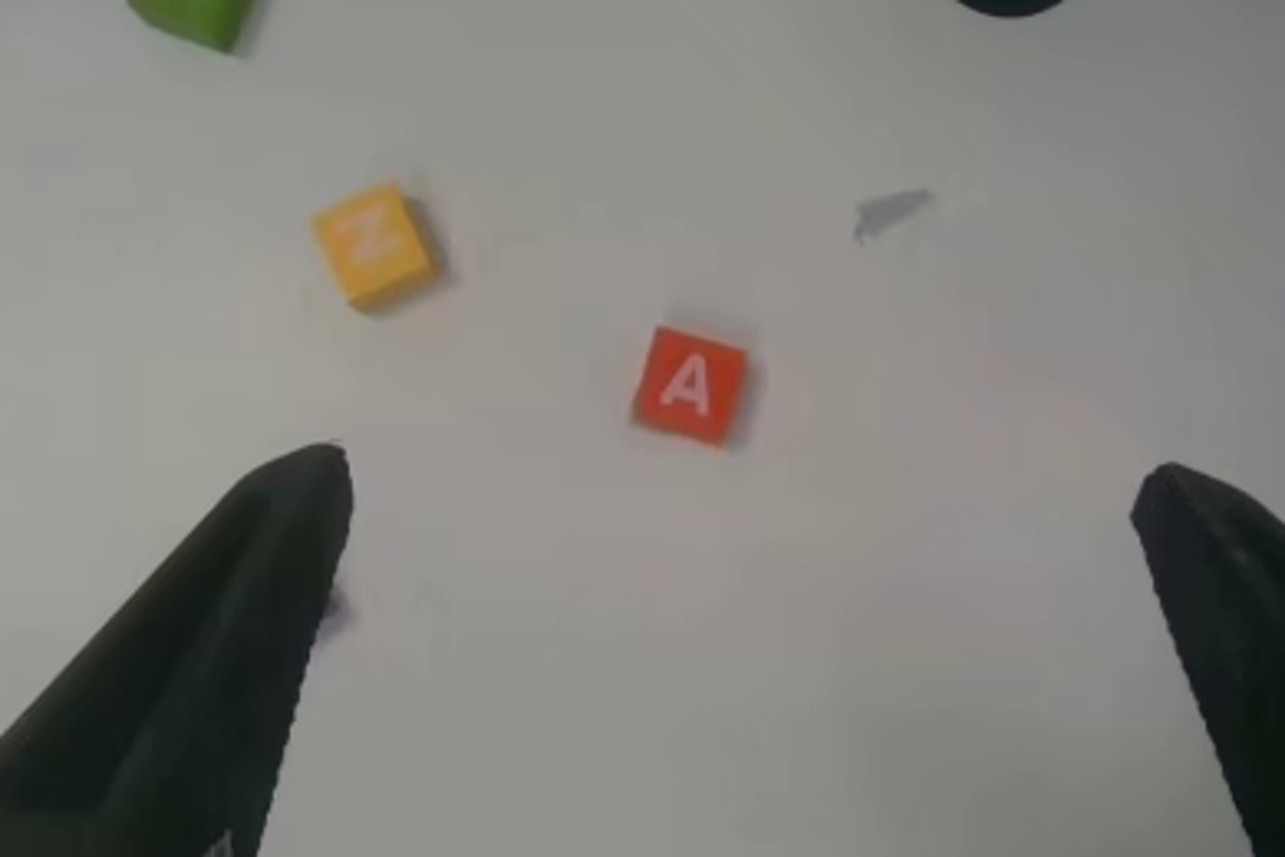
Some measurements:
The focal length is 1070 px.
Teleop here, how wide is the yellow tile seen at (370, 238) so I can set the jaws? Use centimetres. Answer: I'd say 3.0 cm.
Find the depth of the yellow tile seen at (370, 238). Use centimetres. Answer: It's 33.1 cm away.
